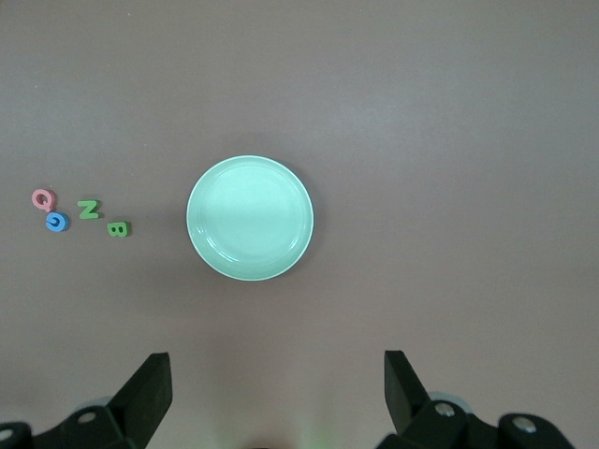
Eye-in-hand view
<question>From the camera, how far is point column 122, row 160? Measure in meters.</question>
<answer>Maybe 0.576 m.</answer>
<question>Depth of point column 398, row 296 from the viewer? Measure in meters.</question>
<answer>The depth is 0.609 m.</answer>
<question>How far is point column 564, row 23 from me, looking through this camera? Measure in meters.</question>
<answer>Roughly 0.531 m.</answer>
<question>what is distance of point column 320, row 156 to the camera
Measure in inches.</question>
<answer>It's 22.5 in away.</answer>
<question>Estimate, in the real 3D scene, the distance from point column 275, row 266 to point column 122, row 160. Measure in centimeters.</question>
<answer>They're about 29.8 cm apart.</answer>
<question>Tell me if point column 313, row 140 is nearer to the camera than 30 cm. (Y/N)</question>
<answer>N.</answer>
